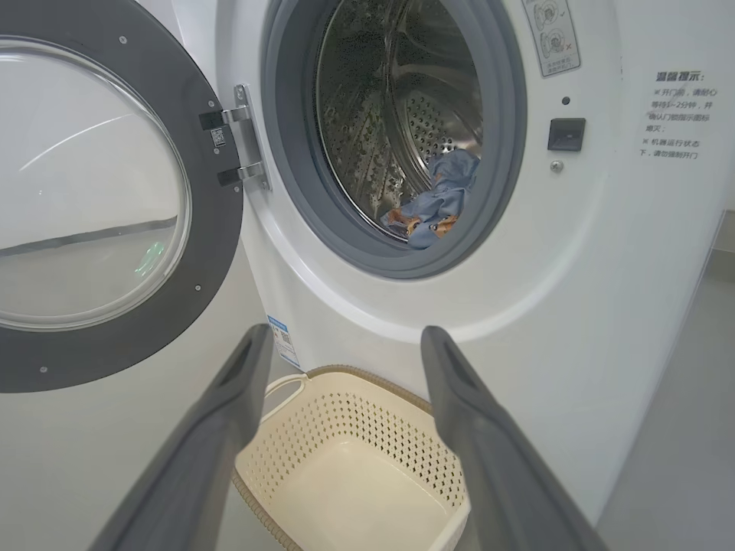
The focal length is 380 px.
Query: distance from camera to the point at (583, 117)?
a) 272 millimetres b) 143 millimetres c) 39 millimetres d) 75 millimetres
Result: a
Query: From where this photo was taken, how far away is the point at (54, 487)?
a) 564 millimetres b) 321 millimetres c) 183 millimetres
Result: a
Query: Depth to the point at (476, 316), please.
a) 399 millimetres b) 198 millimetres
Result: a
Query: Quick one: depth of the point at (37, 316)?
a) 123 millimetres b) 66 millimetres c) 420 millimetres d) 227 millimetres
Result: c
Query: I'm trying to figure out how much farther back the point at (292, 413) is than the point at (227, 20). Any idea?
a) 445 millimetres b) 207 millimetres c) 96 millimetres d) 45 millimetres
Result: c
